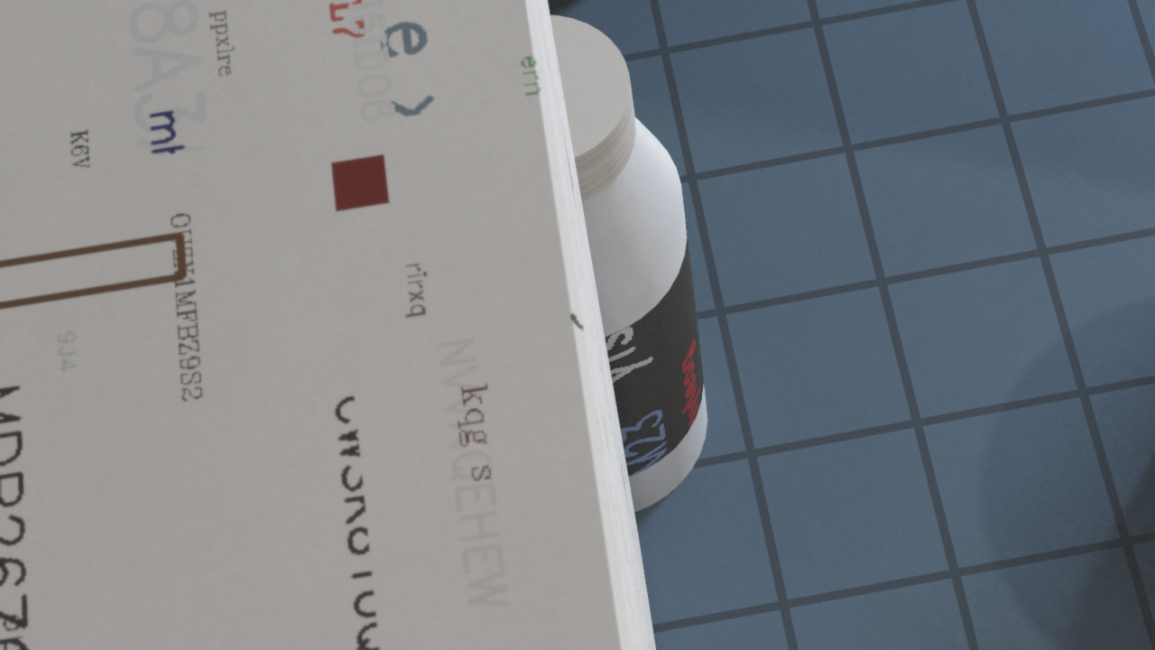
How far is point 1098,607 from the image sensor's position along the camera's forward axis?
53.2 centimetres

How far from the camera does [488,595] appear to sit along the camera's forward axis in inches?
8.94

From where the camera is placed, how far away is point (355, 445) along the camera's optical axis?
9.26 inches

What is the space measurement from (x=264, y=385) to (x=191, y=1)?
0.042 meters

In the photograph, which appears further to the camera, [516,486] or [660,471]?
[660,471]

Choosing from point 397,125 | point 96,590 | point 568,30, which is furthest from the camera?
point 568,30

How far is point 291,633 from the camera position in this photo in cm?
22.7

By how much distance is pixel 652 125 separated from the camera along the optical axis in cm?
59.6

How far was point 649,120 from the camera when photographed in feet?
1.958

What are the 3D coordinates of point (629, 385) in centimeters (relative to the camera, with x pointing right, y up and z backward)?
(0.9, -1.1, -50.9)

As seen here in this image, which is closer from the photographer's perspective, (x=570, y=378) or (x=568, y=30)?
(x=570, y=378)

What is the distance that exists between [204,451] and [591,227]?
9.48 inches

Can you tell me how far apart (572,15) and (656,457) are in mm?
120

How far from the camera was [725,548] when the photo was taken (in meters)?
0.545

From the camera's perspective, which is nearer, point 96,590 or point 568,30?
point 96,590

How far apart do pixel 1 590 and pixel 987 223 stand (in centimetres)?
37.1

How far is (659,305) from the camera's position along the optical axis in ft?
1.626

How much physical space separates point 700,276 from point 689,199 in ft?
0.062

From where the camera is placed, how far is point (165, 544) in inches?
9.14

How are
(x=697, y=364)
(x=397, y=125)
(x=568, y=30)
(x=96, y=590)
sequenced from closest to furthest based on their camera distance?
(x=96, y=590), (x=397, y=125), (x=568, y=30), (x=697, y=364)

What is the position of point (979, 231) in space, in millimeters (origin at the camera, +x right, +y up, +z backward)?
(81, 19, -576)

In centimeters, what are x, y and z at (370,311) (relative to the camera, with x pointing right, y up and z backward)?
(-1.8, 0.1, -24.2)

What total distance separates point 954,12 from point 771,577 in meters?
0.137
